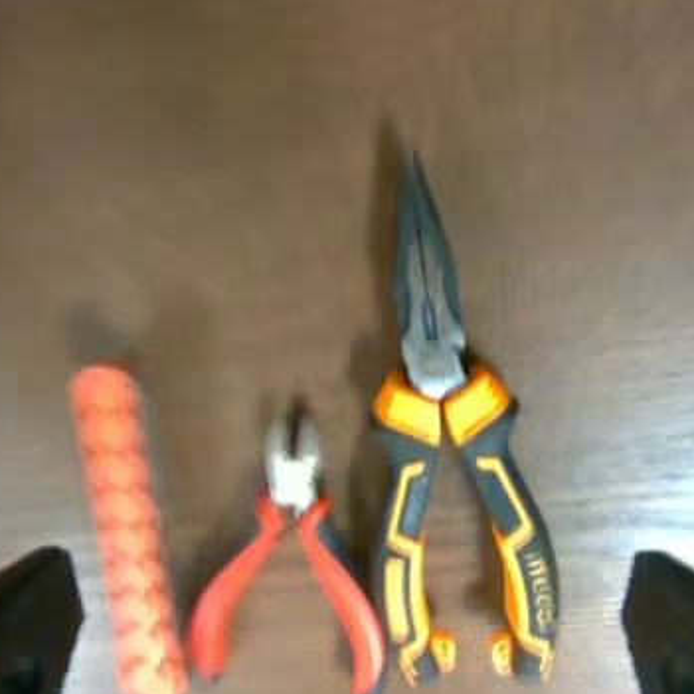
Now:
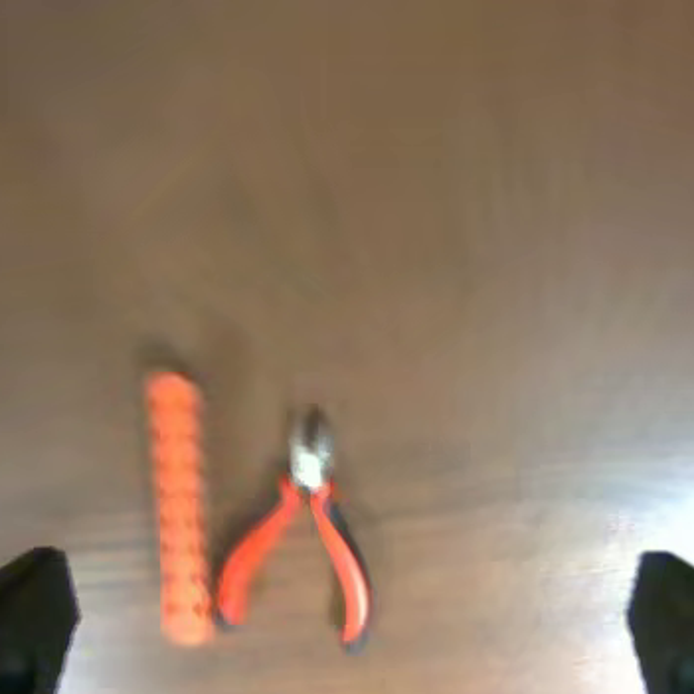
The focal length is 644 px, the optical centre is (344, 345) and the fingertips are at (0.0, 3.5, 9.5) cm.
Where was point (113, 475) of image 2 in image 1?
[47, 497]
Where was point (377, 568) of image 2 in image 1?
[391, 607]
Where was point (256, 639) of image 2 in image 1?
[241, 691]
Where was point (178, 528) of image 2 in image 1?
[128, 569]
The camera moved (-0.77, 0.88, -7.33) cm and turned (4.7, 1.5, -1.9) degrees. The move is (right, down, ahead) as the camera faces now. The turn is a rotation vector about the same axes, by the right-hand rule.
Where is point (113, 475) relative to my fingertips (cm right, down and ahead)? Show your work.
Same point in image 1: (47, 497)
Lens distortion: small
Without the rotation = (47, 497) rotated by (-4.7, -1.5, 1.9) degrees = (13, 546)
Parallax in x = 13 - 113 = -100 px
Pixels from centre = 13 - 344 = -331 px
Depth = (focal length × move right - pixels from centre × move ahead) / parallax = (644 × (-0.77) - (-331) × (-7.33)) / (-100) = (-495.88 - 2426.23) / (-100) = -2922.11 / (-100) = 29.2 cm
Right of the camera = (x - centre x) × depth / focal length = (113 - 344) × 29.2 / 644 = -10.5 cm
Down from the camera = (y - centre y) × depth / focal length = (475 - 345) × 29.2 / 644 = 5.9 cm
From the fingertips = (right, down, depth) - fingertips = (-10.5, 5.9, 29.2) - (0.0, 3.5, 9.5) = (-10.5, 2.4, 19.7) cm
If I closed now, would that point be between the fingertips? no
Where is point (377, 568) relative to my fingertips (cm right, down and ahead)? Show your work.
Same point in image 1: (391, 607)
Lens distortion: small
Without the rotation = (391, 607) rotated by (-4.7, -1.5, 1.9) degrees = (366, 672)
Parallax in y = 672 - 568 = 104 px
Pixels from centre = 672 - 345 = 327 px
Depth = (focal length × move down - pixels from centre × move ahead) / parallax = (644 × 0.88 - 327 × (-7.33)) / 104 = (566.72 - (-2396.91)) / 104 = 2963.63 / 104 = 28.5 cm
Right of the camera = (x - centre x) × depth / focal length = (377 - 344) × 28.5 / 644 = 1.5 cm
Down from the camera = (y - centre y) × depth / focal length = (568 - 345) × 28.5 / 644 = 9.9 cm
From the fingertips = (right, down, depth) - fingertips = (1.5, 9.9, 28.5) - (0.0, 3.5, 9.5) = (1.5, 6.4, 19.0) cm
If I closed now, would that point be between the fingertips? no
